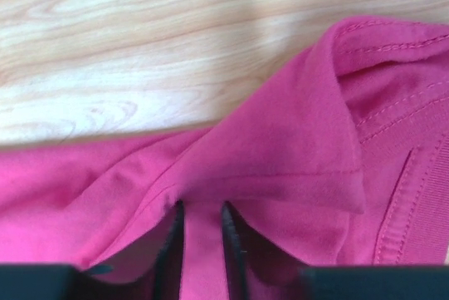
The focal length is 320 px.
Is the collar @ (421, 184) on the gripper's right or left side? right
